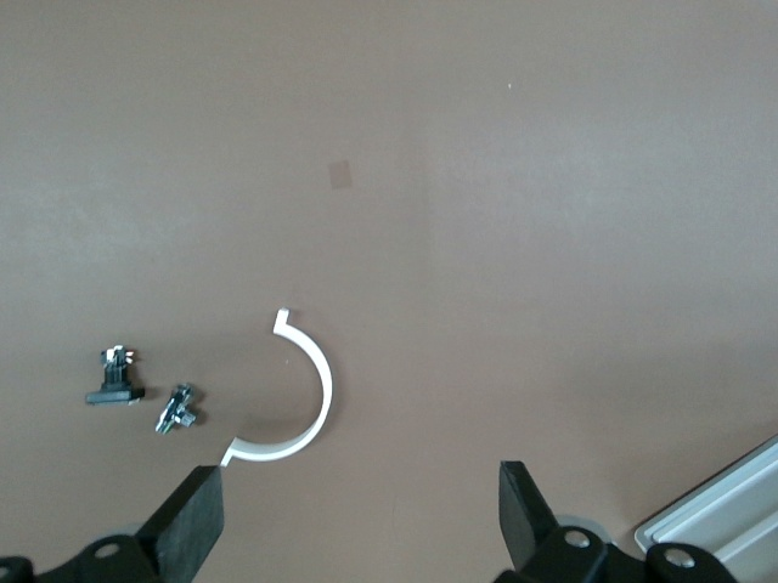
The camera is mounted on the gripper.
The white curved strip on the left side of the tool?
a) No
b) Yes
b
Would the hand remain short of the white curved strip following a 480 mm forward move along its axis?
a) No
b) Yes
a
